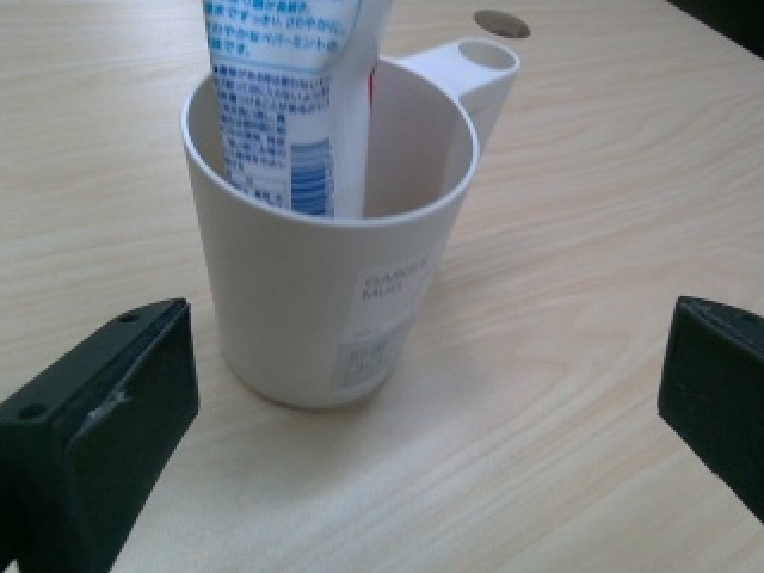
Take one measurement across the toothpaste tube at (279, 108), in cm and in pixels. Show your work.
Actual size ≈ 3.8 cm
Endpoints: (220, 108), (368, 108)
Apparent size = 368 - 220 = 148 px
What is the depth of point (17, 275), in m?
0.196
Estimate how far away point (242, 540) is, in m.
0.153
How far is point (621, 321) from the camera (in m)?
0.241
